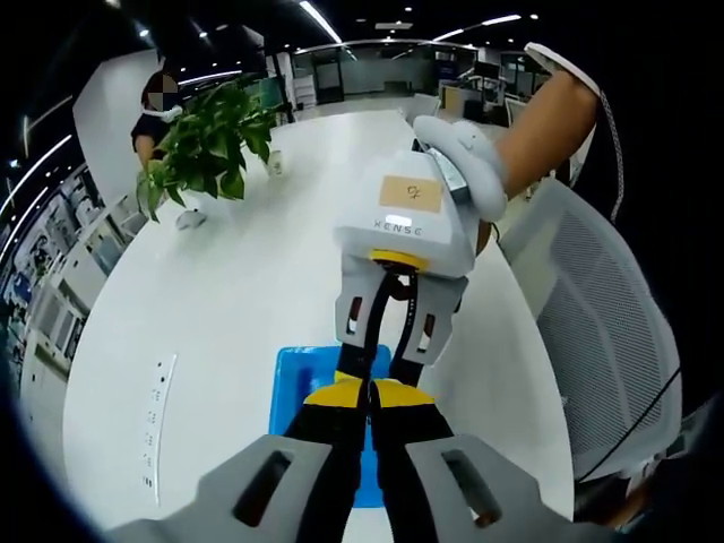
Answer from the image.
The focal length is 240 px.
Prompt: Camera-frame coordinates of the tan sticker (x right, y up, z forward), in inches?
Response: [0.9, 1.2, 3.5]

